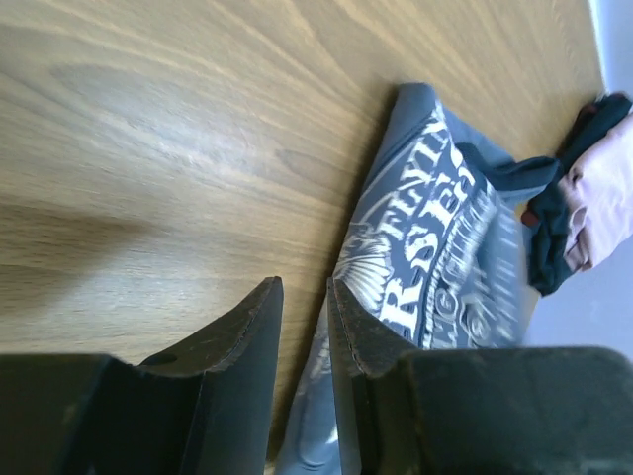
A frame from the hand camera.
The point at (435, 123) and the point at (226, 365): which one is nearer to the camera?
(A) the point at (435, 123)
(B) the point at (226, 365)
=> B
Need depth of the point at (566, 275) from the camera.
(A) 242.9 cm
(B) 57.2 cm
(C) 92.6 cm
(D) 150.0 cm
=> B
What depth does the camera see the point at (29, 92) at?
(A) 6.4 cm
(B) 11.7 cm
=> B
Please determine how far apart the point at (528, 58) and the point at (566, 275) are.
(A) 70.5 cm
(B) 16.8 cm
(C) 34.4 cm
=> C
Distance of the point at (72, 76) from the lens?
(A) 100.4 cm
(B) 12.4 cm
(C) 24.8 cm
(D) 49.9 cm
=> B
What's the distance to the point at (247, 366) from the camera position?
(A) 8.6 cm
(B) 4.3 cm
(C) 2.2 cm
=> A
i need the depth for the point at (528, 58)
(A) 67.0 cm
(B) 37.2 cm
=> B
